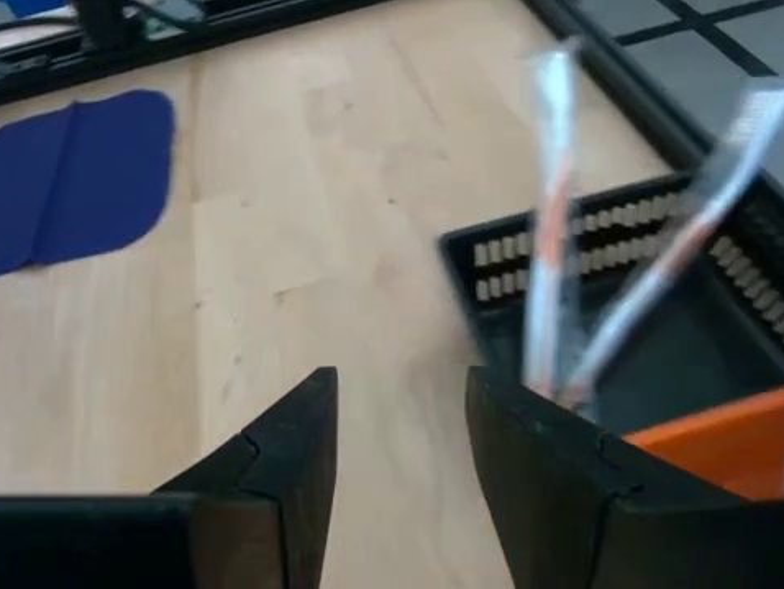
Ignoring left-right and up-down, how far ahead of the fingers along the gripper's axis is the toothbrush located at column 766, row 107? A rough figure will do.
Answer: 16 cm
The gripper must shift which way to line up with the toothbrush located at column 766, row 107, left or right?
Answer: right
